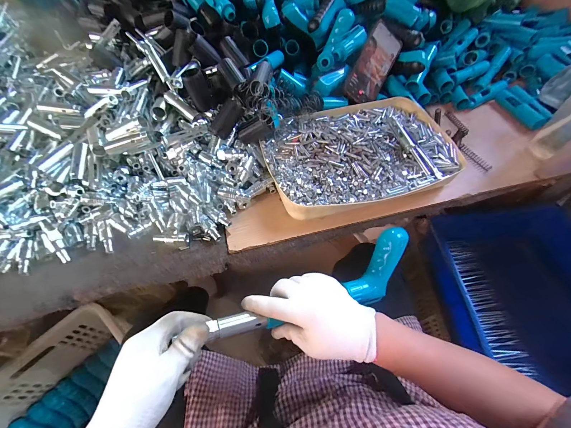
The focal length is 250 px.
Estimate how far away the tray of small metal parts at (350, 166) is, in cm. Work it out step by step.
Edges: (270, 176), (446, 133)
Actual size across the line of sight ≈ 32.8 cm
Apparent size = √((446 - 270)² + (176 - 133)²) = 181 px
Depth = focal length × actual size / apparent size = 250 × 32.8 / 181 = 45.3 cm
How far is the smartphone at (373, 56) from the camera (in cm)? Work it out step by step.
Edges: (390, 31), (354, 102)
Actual size across the line of sight ≈ 16.5 cm
Apparent size = √((390 - 354)² + (102 - 31)²) = 80 px
Depth = focal length × actual size / apparent size = 250 × 16.5 / 80 = 51.6 cm
